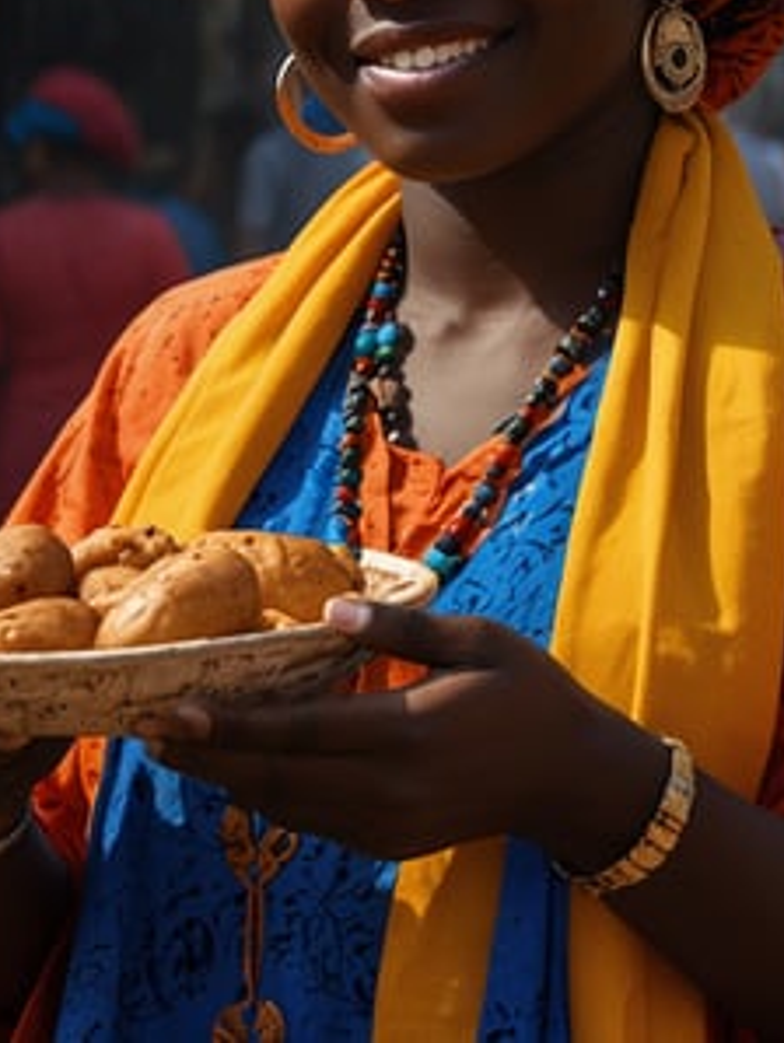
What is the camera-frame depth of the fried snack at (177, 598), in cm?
182.4
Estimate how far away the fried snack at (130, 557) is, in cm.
198.7
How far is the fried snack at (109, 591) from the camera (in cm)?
191.8
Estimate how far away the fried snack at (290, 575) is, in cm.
191.7
